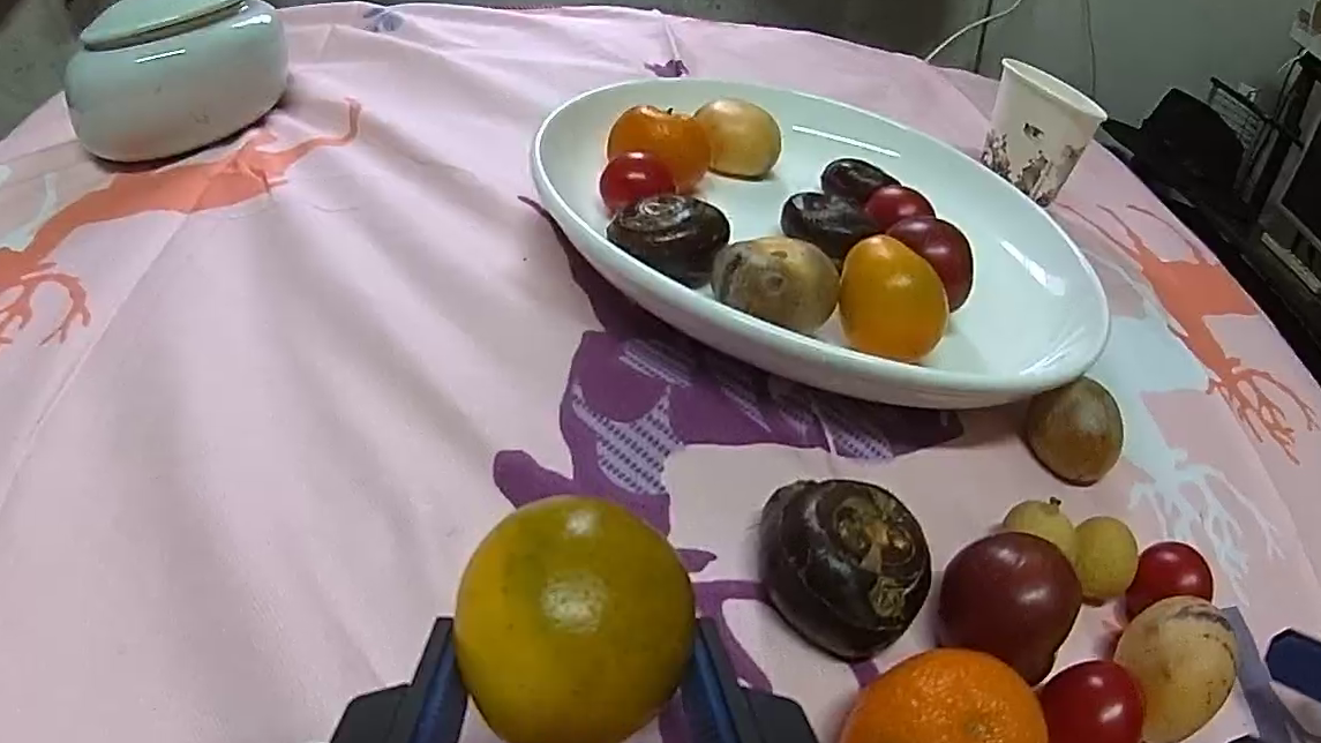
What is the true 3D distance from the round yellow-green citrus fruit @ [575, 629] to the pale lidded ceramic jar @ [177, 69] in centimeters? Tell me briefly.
approx 35.4 cm
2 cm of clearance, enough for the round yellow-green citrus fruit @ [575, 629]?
no
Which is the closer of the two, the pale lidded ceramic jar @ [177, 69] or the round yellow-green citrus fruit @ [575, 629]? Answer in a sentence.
Pretty sure it's the round yellow-green citrus fruit.
